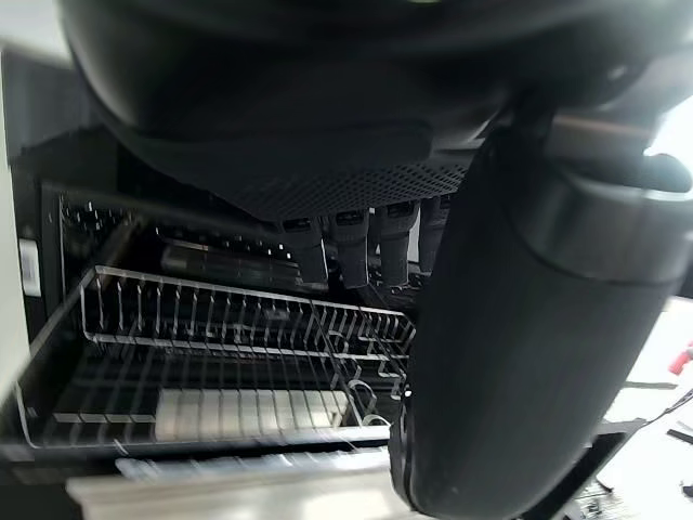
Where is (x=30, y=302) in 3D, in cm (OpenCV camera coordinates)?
(-38.7, 3.4, 38.0)

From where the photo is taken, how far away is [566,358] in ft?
0.178

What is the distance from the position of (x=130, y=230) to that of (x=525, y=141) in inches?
18.48

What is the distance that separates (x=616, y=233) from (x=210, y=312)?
509 mm

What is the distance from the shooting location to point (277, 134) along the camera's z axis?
0.182 feet

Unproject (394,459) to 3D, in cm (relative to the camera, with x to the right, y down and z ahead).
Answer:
(0.9, 5.0, 8.9)

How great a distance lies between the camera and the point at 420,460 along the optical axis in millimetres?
76

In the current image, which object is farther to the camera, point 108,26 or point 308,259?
point 308,259

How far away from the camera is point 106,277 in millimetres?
411

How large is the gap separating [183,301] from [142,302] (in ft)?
0.158

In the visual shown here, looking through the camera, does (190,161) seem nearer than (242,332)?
Yes

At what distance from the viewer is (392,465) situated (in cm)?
9.1

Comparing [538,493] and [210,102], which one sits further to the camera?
[538,493]

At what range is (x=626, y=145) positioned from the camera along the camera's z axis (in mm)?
50

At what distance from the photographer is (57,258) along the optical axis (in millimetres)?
377

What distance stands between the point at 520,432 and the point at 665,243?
0.132ft

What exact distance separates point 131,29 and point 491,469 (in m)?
0.095

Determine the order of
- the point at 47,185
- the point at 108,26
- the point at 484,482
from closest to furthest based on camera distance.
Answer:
1. the point at 108,26
2. the point at 484,482
3. the point at 47,185

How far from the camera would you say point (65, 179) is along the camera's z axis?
0.341m

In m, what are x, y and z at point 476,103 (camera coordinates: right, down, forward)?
(0.019, -0.028, 0.053)

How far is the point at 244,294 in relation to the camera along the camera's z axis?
494 millimetres

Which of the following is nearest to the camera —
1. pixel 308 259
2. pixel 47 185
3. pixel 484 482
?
pixel 484 482

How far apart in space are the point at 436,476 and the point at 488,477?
1.1 centimetres
